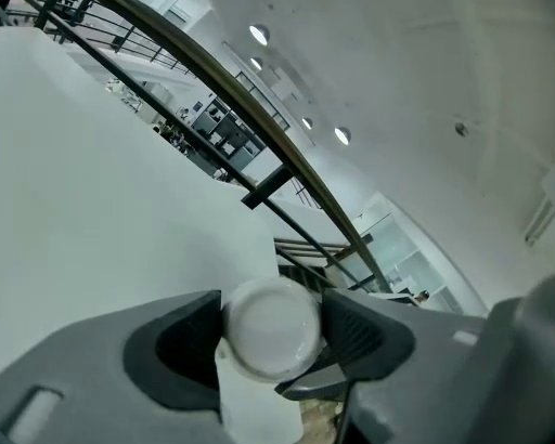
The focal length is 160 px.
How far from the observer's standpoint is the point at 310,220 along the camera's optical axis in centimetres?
295.1

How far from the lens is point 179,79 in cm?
351.9

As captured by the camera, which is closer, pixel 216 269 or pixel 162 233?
pixel 162 233

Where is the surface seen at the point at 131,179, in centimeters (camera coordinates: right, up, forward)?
(-26.7, 7.6, 23.4)

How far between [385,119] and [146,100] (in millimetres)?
4204

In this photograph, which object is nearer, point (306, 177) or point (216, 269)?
point (216, 269)

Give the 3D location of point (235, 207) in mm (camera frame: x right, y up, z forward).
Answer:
(-128, 45, 490)

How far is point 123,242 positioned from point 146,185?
5.23 inches

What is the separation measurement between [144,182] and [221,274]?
23.4 cm

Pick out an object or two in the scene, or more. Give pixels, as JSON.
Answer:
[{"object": "cup", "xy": [271, 328]}]

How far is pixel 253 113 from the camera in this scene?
1.404ft

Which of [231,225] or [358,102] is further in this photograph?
[358,102]

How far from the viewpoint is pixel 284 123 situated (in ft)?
20.382

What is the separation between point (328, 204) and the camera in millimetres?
670

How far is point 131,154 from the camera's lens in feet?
0.834

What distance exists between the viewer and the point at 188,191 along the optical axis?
1.159ft

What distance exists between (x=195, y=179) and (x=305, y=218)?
256.6cm

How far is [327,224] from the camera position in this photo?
322.5 centimetres
